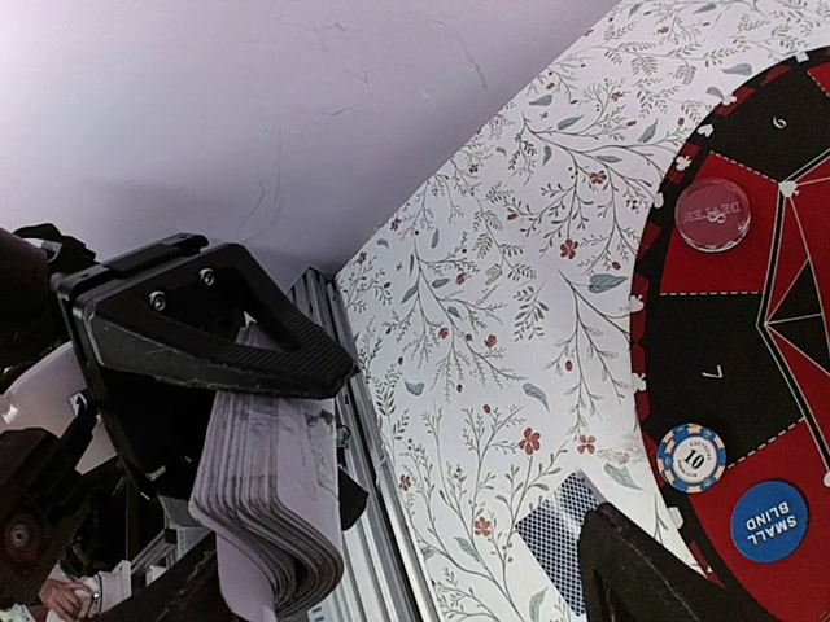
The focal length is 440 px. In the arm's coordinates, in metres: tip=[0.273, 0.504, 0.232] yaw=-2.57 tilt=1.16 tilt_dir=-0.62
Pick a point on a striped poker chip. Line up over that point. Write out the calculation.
Striped poker chip: pixel (693, 452)
Where the gripper would land: (643, 529)
Offset right in the picture ≈ 0.043 m
Offset up in the picture ≈ 0.038 m
Picture right, in the arm's axes = (cos(yaw), sin(yaw)) = (cos(-2.57), sin(-2.57)) = (-0.841, -0.541)
Picture up, in the arm's axes = (-sin(yaw), cos(yaw)) = (0.541, -0.841)
Move = offset right · picture right + offset up · picture up = 0.043 · (-0.841, -0.541) + 0.038 · (0.541, -0.841) = (-0.016, -0.055) m
Goal = tip + move = (0.273, 0.504) + (-0.016, -0.055) = (0.257, 0.449) m
Length of the move = √((-0.016)² + (-0.055)²) = 0.057 m
Lined up before the move (within 0.02 m)? 0.057 ≥ 0.02, so no
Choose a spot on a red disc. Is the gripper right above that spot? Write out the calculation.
Red disc: pixel (713, 207)
Where the gripper would land: (643, 529)
Offset right in the picture ≈ 0.115 m
Offset up in the picture ≈ 0.199 m
Picture right, in the arm's axes = (cos(yaw), sin(yaw)) = (cos(-2.57), sin(-2.57)) = (-0.841, -0.541)
Picture up, in the arm's axes = (-sin(yaw), cos(yaw)) = (0.541, -0.841)
Move = offset right · picture right + offset up · picture up = 0.115 · (-0.841, -0.541) + 0.199 · (0.541, -0.841) = (0.011, -0.230) m
Goal = tip + move = (0.273, 0.504) + (0.011, -0.230) = (0.284, 0.274) m
Length of the move = √(0.011² + (-0.230)²) = 0.230 m
Lined up (within 0.02 m)? 0.230 ≥ 0.02, so no
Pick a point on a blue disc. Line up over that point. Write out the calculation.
Blue disc: pixel (770, 517)
Where the gripper would land: (643, 529)
Offset right in the picture ≈ 0.083 m
Offset up in the picture ≈ -0.014 m, ignoring height (the point only appears above the landing spot because of the viewpoint)
Picture right, in the arm's axes = (cos(yaw), sin(yaw)) = (cos(-2.57), sin(-2.57)) = (-0.841, -0.541)
Picture up, in the arm's axes = (-sin(yaw), cos(yaw)) = (0.541, -0.841)
Move = offset right · picture right + offset up · picture up = 0.083 · (-0.841, -0.541) + (-0.014) · (0.541, -0.841) = (-0.077, -0.033) m
Goal = tip + move = (0.273, 0.504) + (-0.077, -0.033) = (0.196, 0.471) m
Length of the move = √((-0.077)² + (-0.033)²) = 0.084 m
Lined up before the move (within 0.02 m)? 0.084 ≥ 0.02, so no
